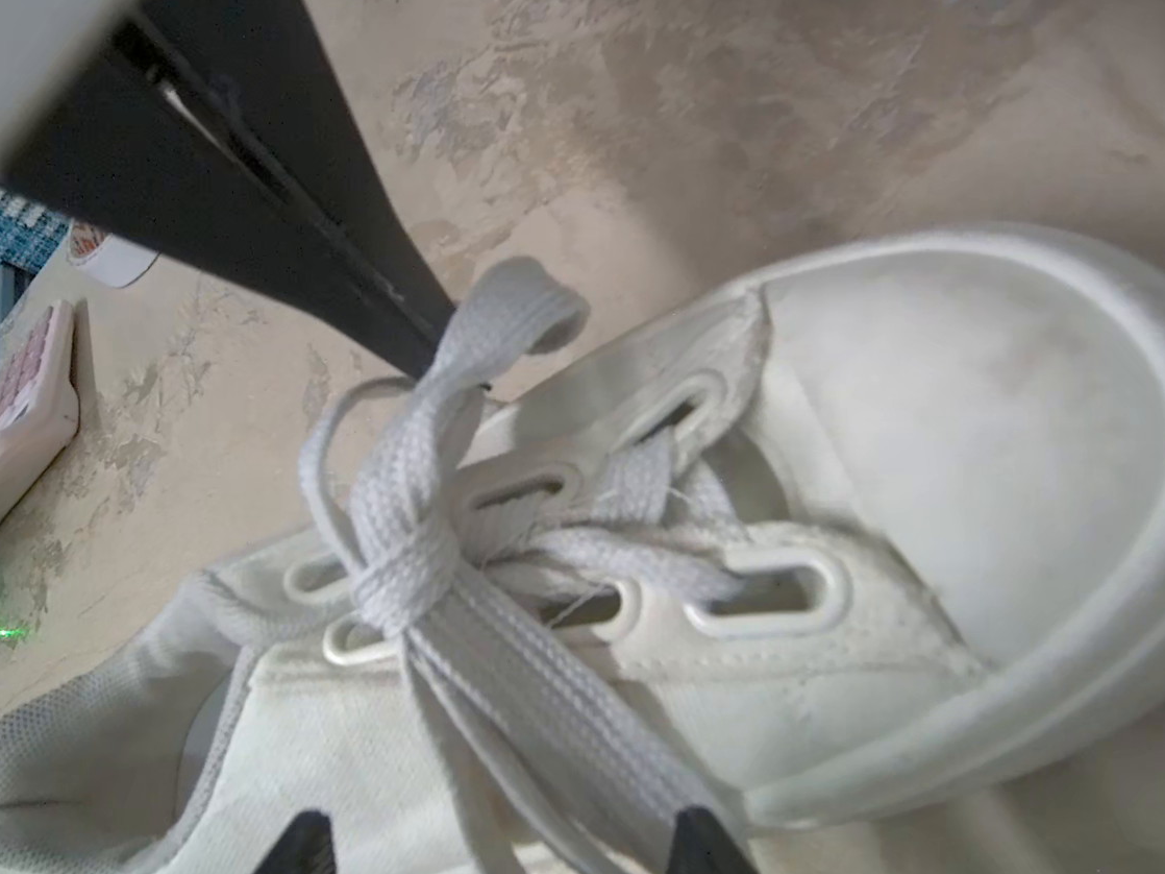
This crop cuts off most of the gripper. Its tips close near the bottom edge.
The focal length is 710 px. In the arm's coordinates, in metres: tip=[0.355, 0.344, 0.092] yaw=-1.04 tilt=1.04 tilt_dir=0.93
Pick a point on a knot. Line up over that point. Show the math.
Knot: at (400, 583)
Going straight down, the gripper lands at: (562, 854)
Gap right in the image ≈ -0.013 m
Gap up in the image ≈ 0.037 m
Image right, in the arm's axes = (cos(yaw), sin(yaw)) = (cos(-1.04), sin(-1.04)) = (0.506, -0.862)
Image up, in the arm's axes = (-sin(yaw), cos(yaw)) = (0.862, 0.506)
Move = gap right * image right + gap up * image up = -0.013 * (0.506, -0.862) + 0.037 * (0.862, 0.506) = (0.025, 0.030) m
Target = tip + move = (0.355, 0.344) + (0.025, 0.030) = (0.380, 0.374) m
Length of the move = sqrt(0.025^2 + 0.030^2) = 0.039 m
Lined up before the move (within 0.02 m)? 0.039 >= 0.02, so no
